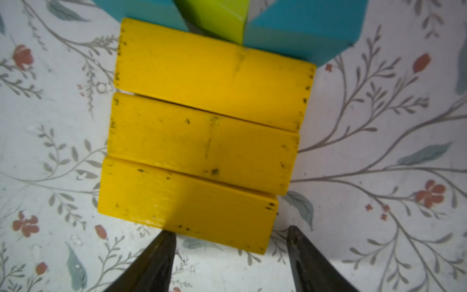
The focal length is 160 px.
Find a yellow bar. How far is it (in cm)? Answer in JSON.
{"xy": [175, 66], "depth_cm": 7.5}
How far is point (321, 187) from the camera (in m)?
0.095
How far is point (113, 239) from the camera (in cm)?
10.2
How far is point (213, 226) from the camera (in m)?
0.083
